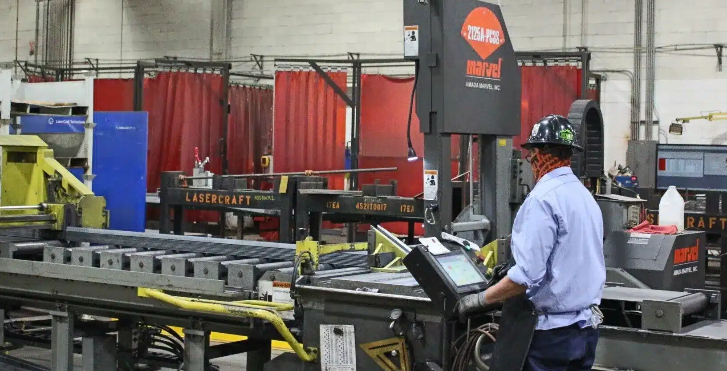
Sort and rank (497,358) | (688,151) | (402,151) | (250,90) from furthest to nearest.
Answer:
(250,90)
(402,151)
(688,151)
(497,358)

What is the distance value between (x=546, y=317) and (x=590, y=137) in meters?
2.16

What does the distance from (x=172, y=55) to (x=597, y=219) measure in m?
12.5

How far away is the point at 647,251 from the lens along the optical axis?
458 cm

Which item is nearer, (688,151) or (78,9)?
(688,151)

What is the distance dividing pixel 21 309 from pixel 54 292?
1.29 metres

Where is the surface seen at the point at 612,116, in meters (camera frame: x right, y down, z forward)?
(3.15, -0.87, 11.74)

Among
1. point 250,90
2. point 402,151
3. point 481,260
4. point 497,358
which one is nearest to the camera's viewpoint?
point 497,358

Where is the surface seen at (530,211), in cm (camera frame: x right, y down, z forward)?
(57, 9, 319)

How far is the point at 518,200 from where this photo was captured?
16.6ft

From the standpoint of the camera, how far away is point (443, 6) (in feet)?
15.6

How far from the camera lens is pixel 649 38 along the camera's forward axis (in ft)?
37.8

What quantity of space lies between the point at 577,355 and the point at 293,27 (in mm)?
11374

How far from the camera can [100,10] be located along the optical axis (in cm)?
1565

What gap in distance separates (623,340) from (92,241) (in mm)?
3315

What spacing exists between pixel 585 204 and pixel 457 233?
1579 millimetres

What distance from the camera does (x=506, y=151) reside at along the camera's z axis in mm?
5107

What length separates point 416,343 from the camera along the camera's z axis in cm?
372

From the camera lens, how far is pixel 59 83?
7.56 m

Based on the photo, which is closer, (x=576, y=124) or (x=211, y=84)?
(x=576, y=124)

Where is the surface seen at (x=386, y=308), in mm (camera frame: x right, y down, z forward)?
(92, 500, 3790)

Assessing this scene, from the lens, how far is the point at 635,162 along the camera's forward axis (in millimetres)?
11049

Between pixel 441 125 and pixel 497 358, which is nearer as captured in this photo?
pixel 497 358
